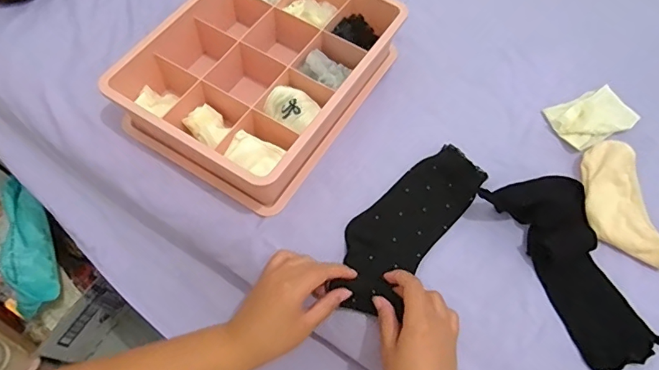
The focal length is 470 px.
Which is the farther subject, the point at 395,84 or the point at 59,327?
the point at 59,327

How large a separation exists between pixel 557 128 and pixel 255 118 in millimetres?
368

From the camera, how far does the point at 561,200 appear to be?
503 mm

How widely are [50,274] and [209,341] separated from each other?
1.776ft

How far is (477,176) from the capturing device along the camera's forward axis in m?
0.535

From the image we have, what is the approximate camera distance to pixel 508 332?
48.1 centimetres

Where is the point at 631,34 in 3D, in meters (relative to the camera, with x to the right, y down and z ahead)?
(0.423, -0.211, 0.664)

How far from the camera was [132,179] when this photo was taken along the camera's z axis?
553 millimetres

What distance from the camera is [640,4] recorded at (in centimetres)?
69.3

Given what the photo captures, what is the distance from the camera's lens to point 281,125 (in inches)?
20.93

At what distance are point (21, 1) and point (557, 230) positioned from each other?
730 mm

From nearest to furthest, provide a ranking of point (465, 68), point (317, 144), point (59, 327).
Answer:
point (317, 144), point (465, 68), point (59, 327)

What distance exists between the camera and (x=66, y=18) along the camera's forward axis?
0.628 metres

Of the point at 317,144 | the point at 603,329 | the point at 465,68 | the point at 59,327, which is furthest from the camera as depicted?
the point at 59,327

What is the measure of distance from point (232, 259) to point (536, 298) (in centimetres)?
32.4

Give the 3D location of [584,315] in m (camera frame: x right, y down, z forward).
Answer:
(0.255, 0.130, 0.475)

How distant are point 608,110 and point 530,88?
95mm

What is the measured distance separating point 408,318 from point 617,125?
375mm

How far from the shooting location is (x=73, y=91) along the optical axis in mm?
580

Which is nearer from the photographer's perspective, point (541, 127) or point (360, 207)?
point (360, 207)

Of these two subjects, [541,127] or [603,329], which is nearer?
[603,329]

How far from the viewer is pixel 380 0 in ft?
1.891

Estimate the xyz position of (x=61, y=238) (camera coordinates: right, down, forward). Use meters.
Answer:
(-0.530, 0.106, 0.940)
